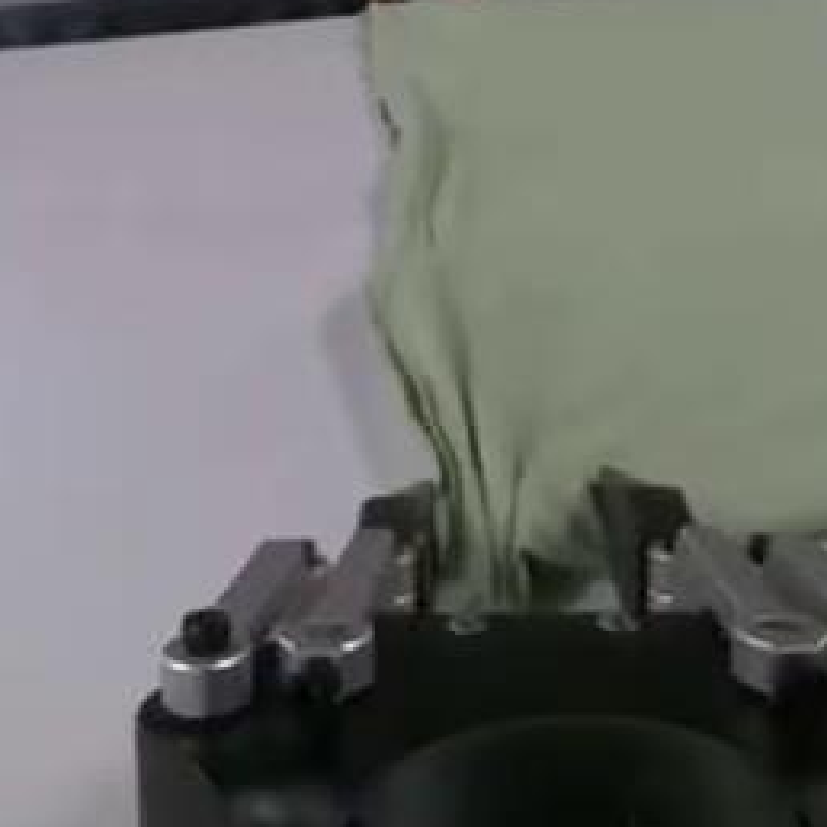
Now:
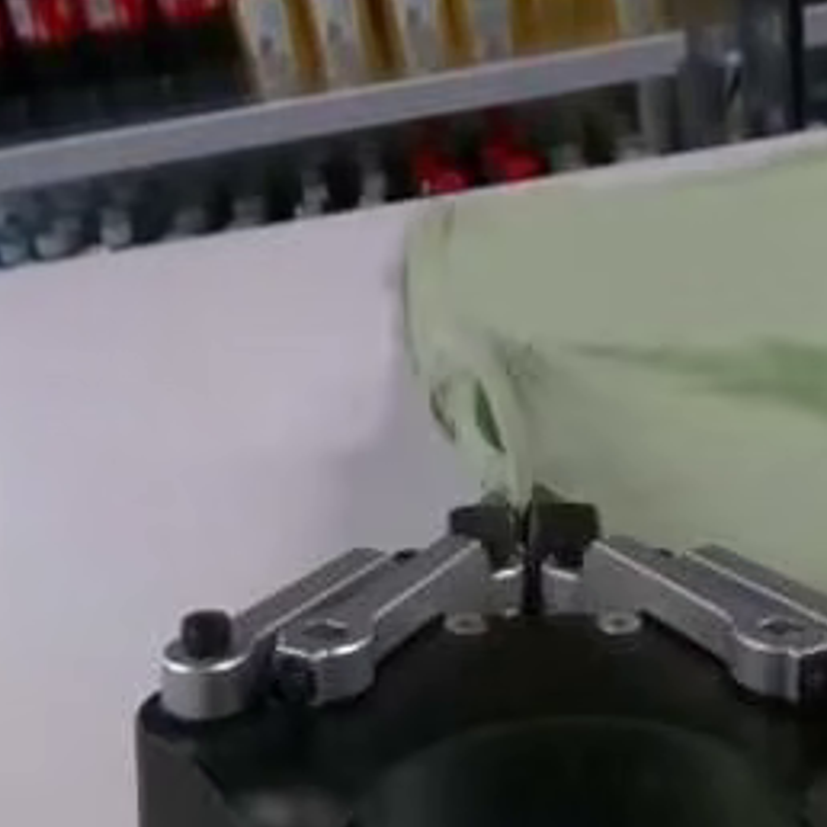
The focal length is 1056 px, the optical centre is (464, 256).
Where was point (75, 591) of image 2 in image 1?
[17, 304]
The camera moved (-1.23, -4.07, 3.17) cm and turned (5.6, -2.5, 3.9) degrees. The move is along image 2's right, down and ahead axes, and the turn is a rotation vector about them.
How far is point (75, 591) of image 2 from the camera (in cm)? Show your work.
Match in image 1: (17, 304)
Lens distortion: small
With the camera's turn undone = (17, 304) rotated by (-5.6, 2.5, -3.9) degrees = (74, 435)
Shift in y = 435 − 591 = -156 px
Pixels from centre = 435 − 256 = 179 px
Depth = (focal length × move down − pixels from centre × move ahead) / shift = (1056 × (-4.07) − 179 × 3.17) / (-156) = (-4297.92 − 567.43) / (-156) = -4865.35 / (-156) = 31.2 cm
